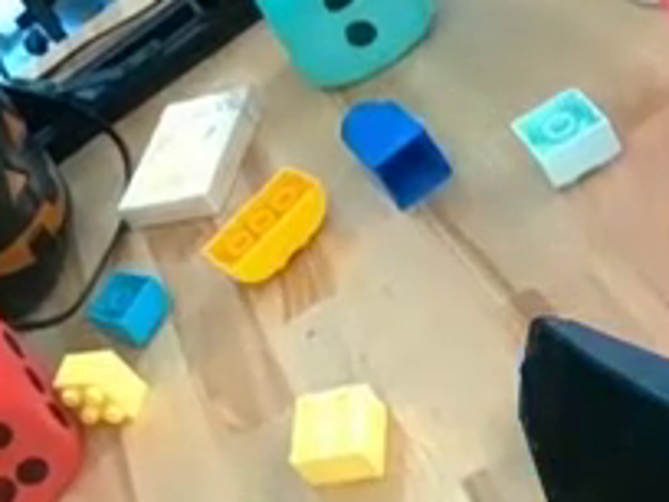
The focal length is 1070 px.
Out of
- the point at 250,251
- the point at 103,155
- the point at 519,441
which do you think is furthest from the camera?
the point at 103,155

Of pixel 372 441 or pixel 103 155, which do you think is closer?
pixel 372 441

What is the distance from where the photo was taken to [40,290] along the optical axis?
61.8 cm

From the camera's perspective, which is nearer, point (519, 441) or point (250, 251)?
point (519, 441)

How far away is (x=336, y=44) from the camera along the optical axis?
23.97 inches

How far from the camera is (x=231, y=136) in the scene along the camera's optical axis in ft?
2.064

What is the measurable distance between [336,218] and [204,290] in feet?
0.258

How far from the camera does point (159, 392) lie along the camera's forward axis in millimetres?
530

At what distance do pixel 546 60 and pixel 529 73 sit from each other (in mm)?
10

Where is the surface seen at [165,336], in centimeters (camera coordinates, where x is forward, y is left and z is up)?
(55.7, 8.9, -4.5)

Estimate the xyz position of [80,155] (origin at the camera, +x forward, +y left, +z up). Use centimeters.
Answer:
(73.8, 17.9, 6.7)

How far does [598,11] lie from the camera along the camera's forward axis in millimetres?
566

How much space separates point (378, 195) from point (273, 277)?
0.067 meters

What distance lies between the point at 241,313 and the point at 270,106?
0.166 metres

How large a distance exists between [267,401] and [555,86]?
0.205m

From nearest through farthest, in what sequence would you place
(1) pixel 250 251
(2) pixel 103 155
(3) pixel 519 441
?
(3) pixel 519 441, (1) pixel 250 251, (2) pixel 103 155

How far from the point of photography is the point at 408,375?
0.465 meters

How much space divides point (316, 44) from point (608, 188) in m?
0.198

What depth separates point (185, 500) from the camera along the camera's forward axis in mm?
474

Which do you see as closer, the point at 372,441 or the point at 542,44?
the point at 372,441

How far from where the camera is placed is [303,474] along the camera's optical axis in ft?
1.437

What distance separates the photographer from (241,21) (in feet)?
2.427

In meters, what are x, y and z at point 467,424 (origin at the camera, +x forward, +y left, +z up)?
(0.435, -0.048, -0.067)
